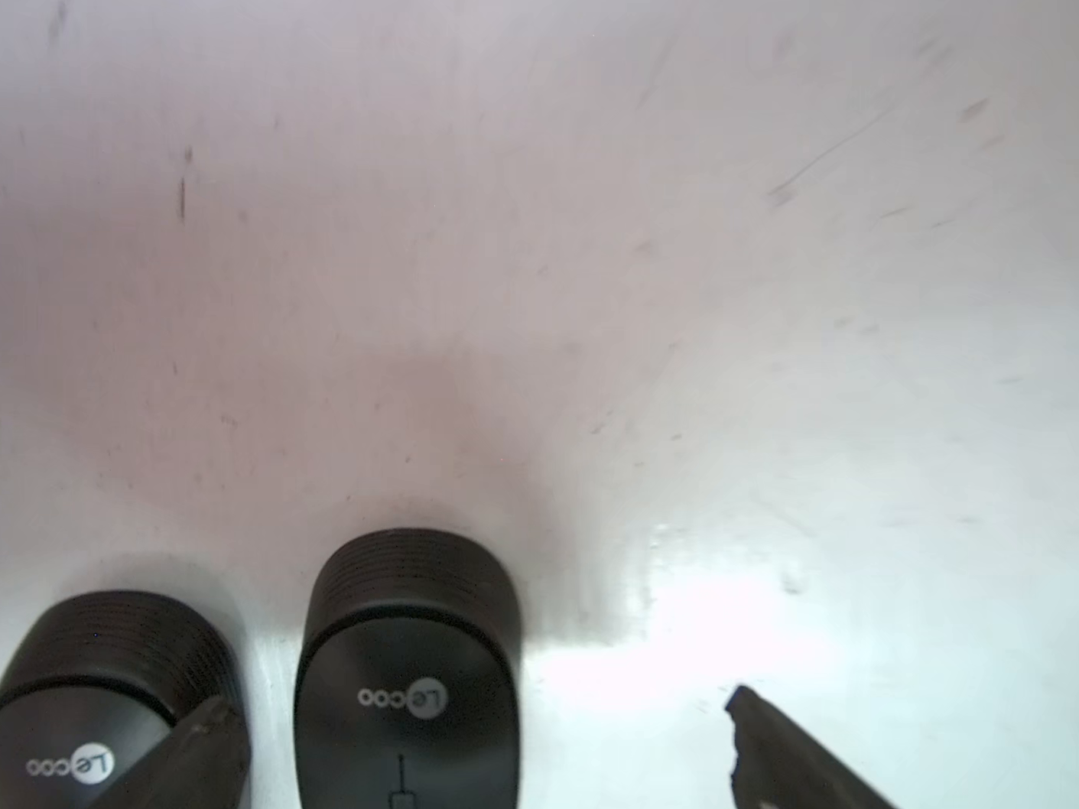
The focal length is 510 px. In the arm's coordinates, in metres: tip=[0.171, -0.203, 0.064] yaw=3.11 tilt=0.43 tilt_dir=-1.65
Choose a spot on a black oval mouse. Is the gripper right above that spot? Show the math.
Black oval mouse: pixel (407, 726)
Spot straight below the gripper: (478, 661)
Error right in the picture ≈ -0.018 m
Error up in the picture ≈ -0.015 m
Picture right, in the arm's axes = (cos(yaw), sin(yaw)) = (cos(3.11), sin(3.11)) = (-1.000, 0.032)
Picture up, in the arm's axes = (-sin(yaw), cos(yaw)) = (-0.032, -1.000)
Move = error right × picture right + error up × picture up = -0.018 × (-1.000, 0.032) + (-0.015) × (-0.032, -1.000) = (0.018, 0.014) m
Goal = tip + move = (0.171, -0.203) + (0.018, 0.014) = (0.189, -0.189) m
Length of the move = √(0.018² + 0.014²) = 0.023 m
Lined up (within 0.02 m)? 0.023 ≥ 0.02, so no
